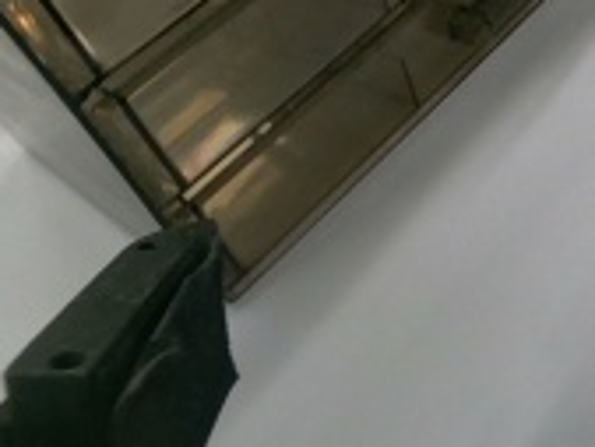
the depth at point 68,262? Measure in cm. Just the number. 24.1
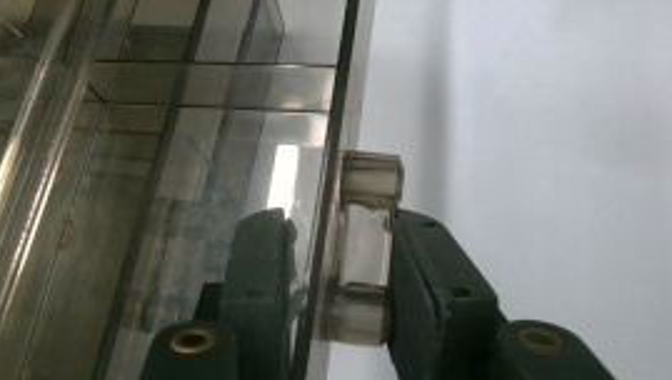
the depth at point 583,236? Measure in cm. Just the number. 18.5
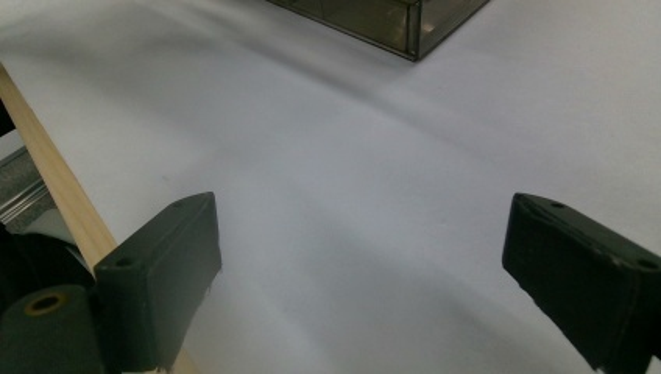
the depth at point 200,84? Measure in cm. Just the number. 22.2
